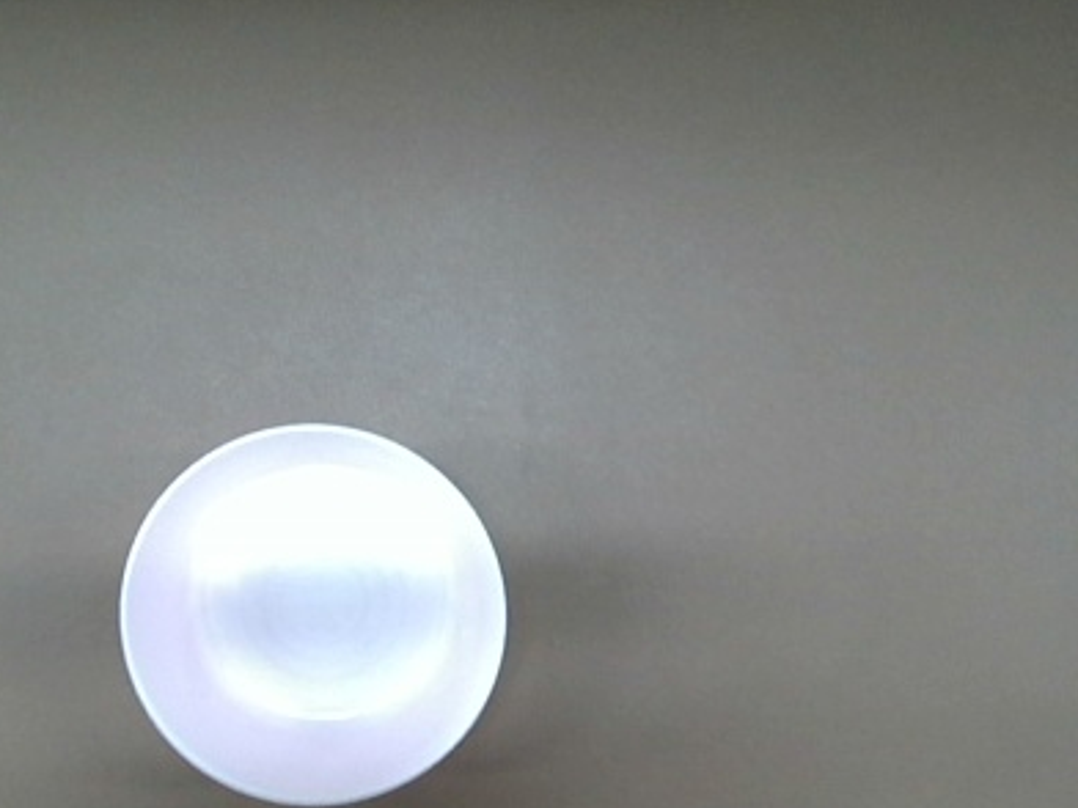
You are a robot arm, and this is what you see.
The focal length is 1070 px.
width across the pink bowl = 11.9 centimeters
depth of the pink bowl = 37.3 centimeters
